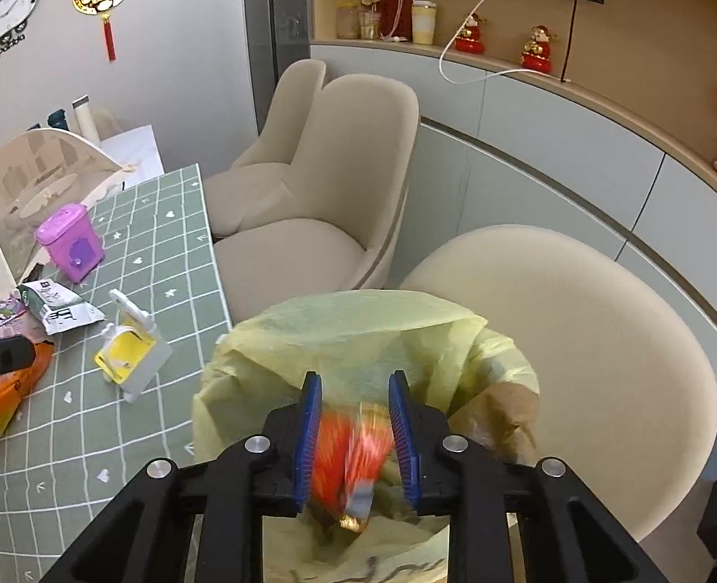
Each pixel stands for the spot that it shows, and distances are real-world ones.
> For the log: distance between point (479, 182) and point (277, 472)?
80.5 cm
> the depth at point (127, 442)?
21.1 cm
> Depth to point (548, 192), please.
58.7 cm
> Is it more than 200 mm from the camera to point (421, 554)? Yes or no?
no
